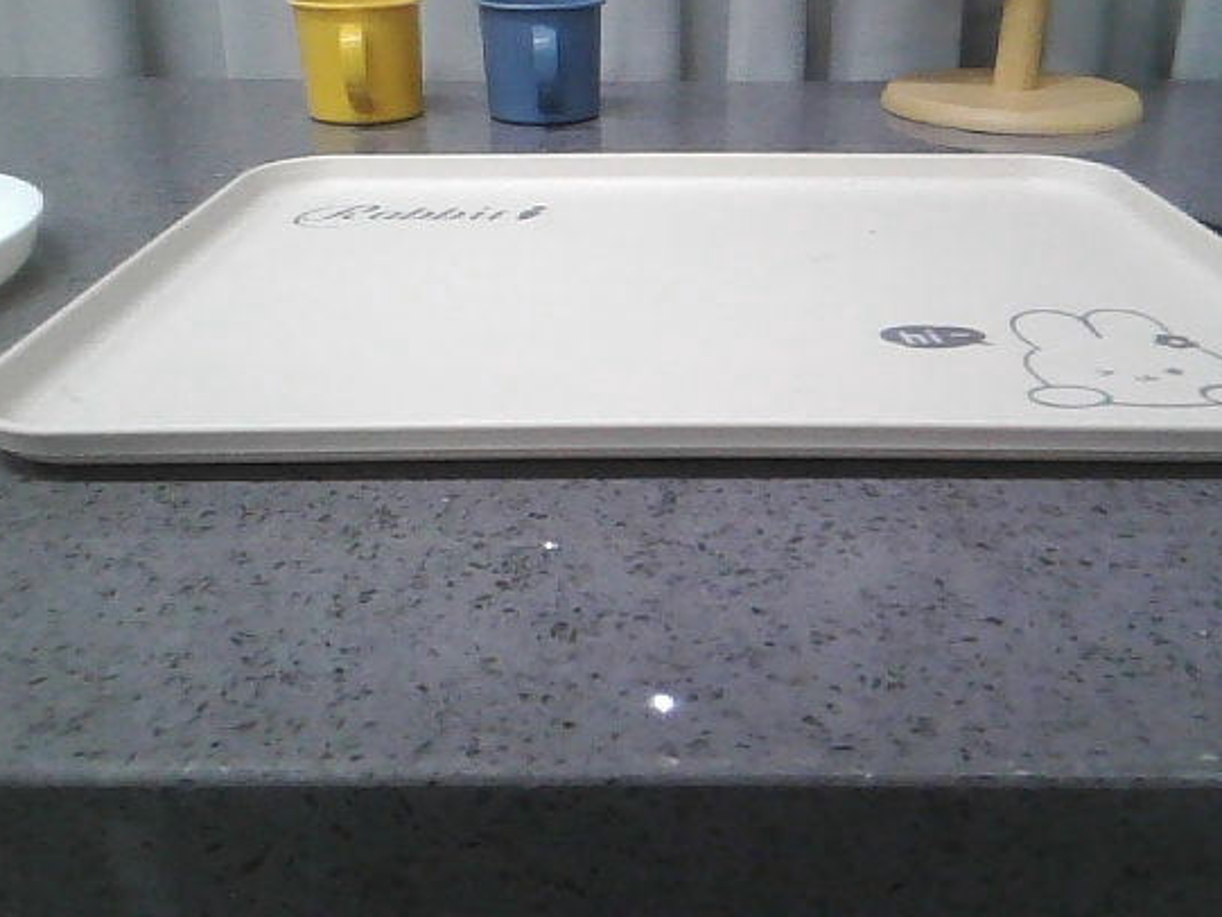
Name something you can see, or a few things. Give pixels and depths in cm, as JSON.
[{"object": "yellow mug", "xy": [360, 48], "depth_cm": 60.6}, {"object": "wooden mug tree stand", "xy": [1019, 98], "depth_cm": 66.1}, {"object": "blue mug", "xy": [543, 46], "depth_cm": 60.5}]
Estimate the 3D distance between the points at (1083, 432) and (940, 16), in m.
0.559
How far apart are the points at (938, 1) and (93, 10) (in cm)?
57.5
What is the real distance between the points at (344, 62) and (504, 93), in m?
0.089
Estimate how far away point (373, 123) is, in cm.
63.4
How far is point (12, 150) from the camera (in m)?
0.794
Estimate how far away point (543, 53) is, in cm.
60.5
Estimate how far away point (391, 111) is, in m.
0.635
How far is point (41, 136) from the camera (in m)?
0.785
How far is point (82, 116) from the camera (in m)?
0.782
